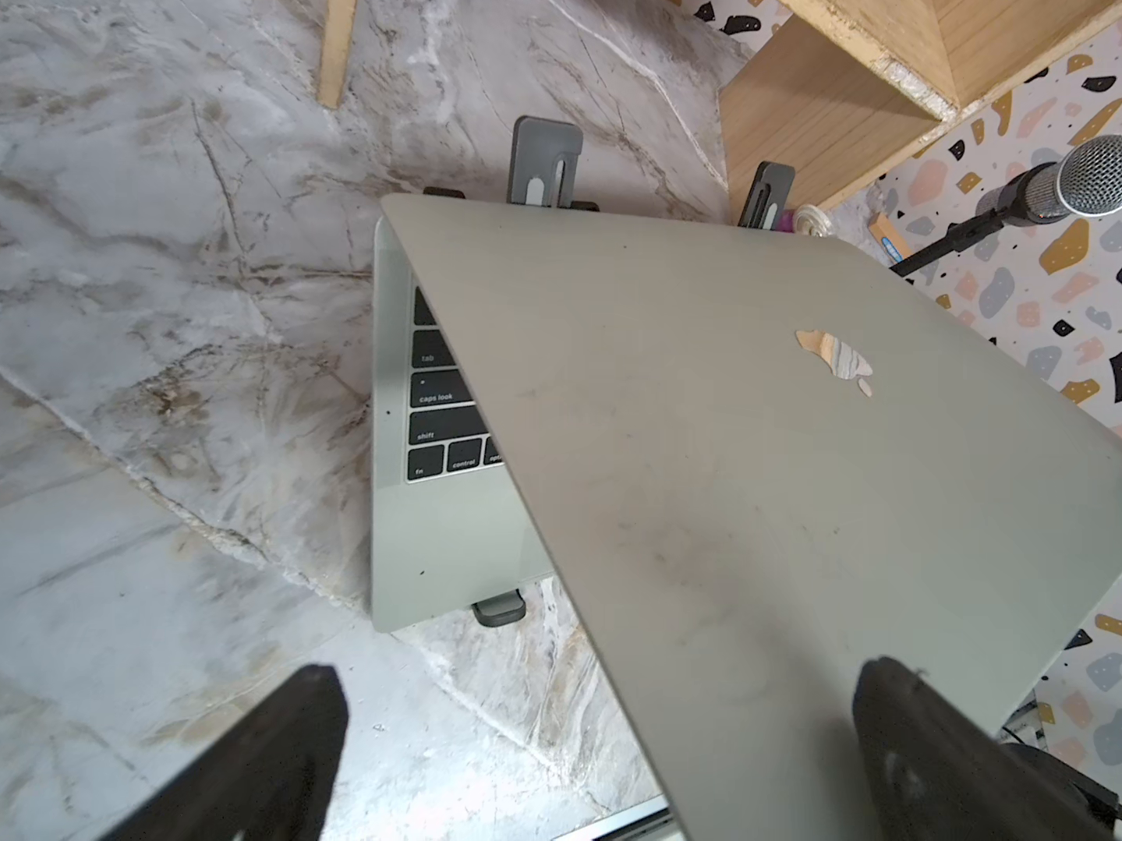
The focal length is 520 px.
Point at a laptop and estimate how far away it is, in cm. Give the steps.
Pixel: (813, 492)
Opposite edges: (389, 228), (1005, 718)
Size in pixels = √((1005 − 389)² + (718 − 228)²) = 787 px
Real size ≈ 20.6 cm
Depth = focal length × real size ÷ size in pixels = 520 × 20.6 ÷ 787 = 13.6 cm
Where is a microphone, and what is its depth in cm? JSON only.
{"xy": [1084, 186], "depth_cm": 36.5}
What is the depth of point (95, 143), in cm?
27.7
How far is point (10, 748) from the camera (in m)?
0.212
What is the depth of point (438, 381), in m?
0.233
